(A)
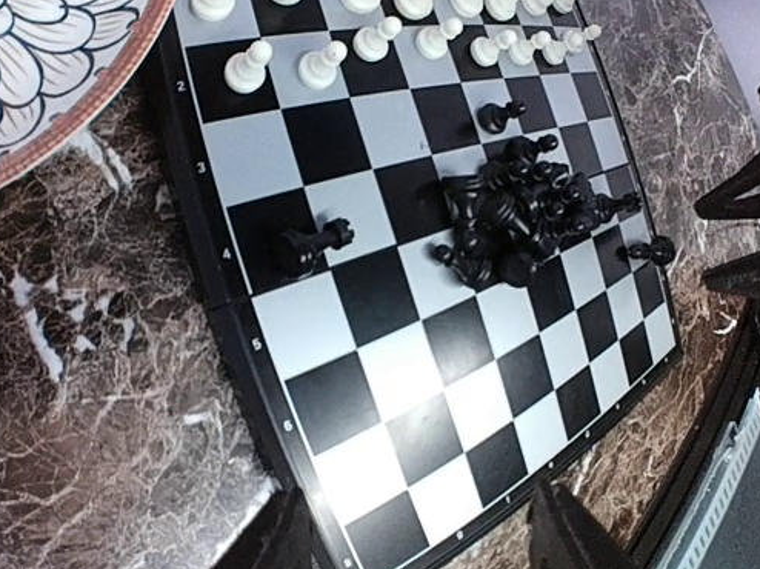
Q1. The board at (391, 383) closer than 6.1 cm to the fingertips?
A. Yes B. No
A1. B.

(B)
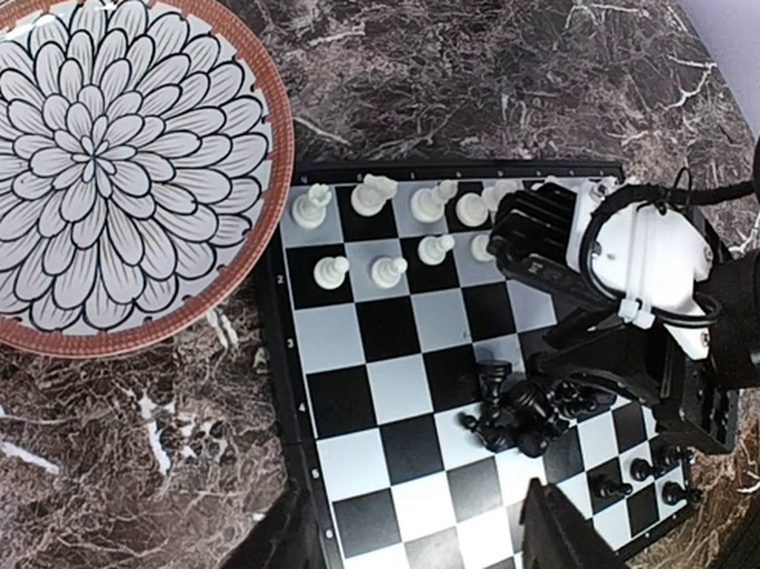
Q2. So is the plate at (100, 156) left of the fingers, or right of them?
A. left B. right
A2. A.

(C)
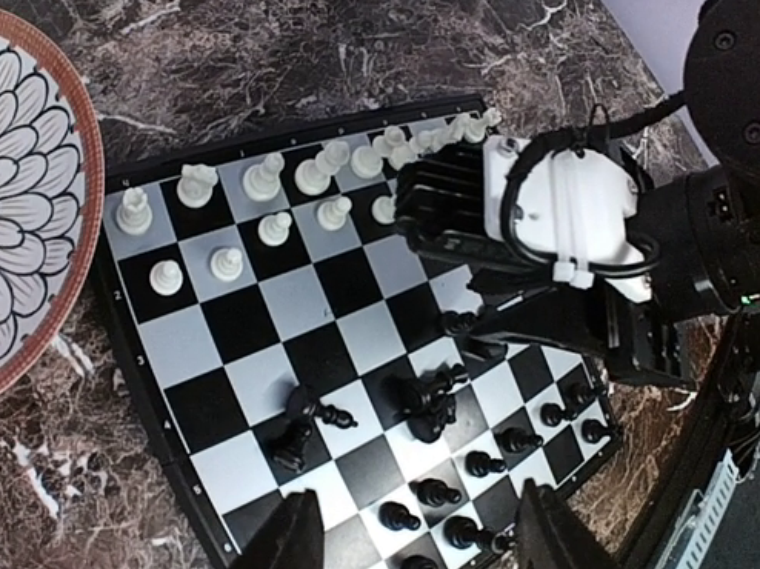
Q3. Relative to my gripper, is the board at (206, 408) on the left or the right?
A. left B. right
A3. A.

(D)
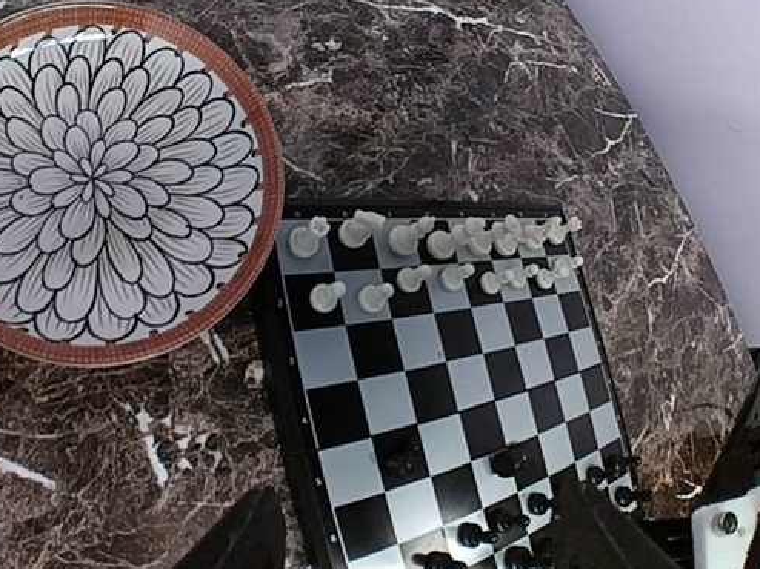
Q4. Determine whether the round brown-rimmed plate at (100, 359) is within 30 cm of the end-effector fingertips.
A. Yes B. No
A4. A.

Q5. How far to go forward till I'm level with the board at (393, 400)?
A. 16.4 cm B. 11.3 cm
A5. A.

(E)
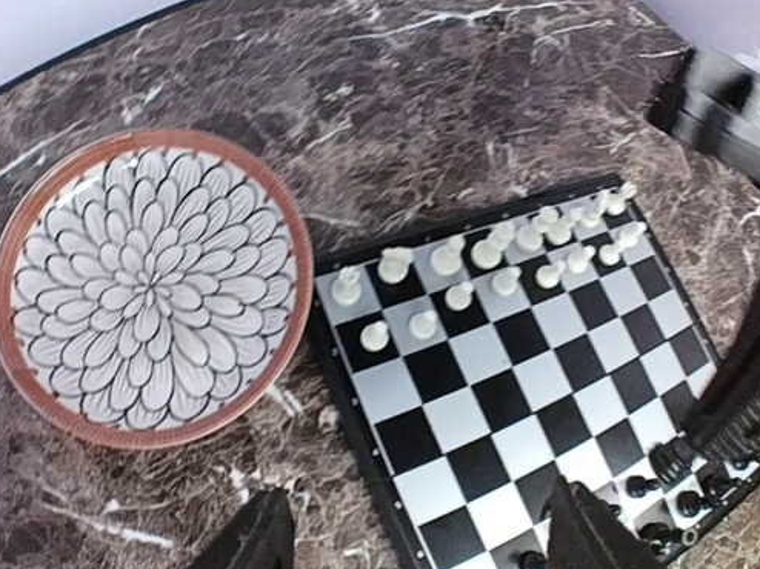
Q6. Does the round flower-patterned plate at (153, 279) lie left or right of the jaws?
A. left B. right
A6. A.

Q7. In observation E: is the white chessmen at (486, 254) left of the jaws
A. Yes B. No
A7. B.

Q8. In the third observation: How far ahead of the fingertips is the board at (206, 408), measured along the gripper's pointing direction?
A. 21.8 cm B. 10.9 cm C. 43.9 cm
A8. B.

